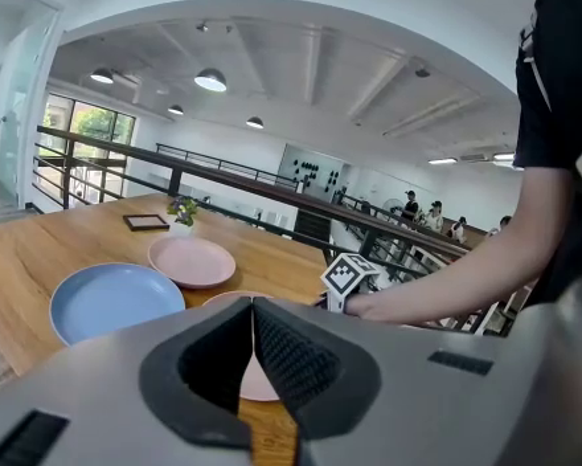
Q1. What depth would a depth sensor at the camera report for pixel 139,241?
Options: 0.52 meters | 0.26 meters
A1. 0.52 meters

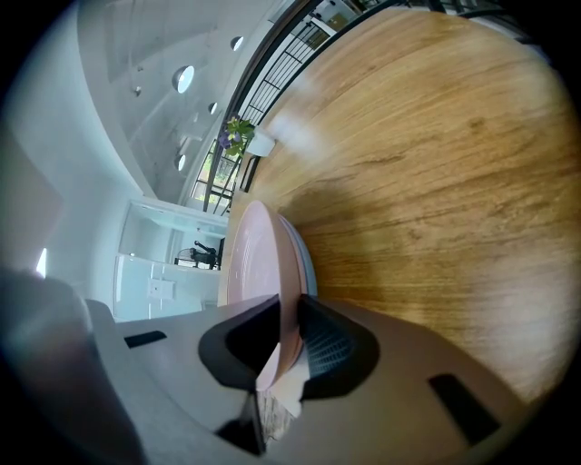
Q2. What depth would a depth sensor at the camera report for pixel 224,250?
Options: 0.61 meters | 1.25 meters
A2. 0.61 meters

